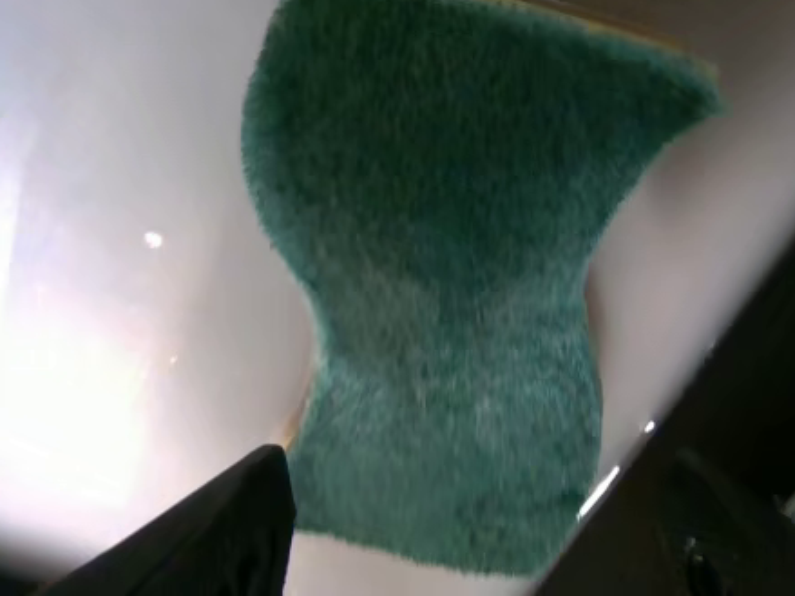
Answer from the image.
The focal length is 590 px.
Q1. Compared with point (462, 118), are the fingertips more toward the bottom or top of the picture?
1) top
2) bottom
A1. 2

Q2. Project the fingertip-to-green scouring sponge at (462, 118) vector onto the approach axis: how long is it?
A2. 1.7 centimetres

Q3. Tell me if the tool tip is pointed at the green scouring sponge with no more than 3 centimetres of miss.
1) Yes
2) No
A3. 2

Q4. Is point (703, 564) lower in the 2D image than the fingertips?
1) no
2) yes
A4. 2

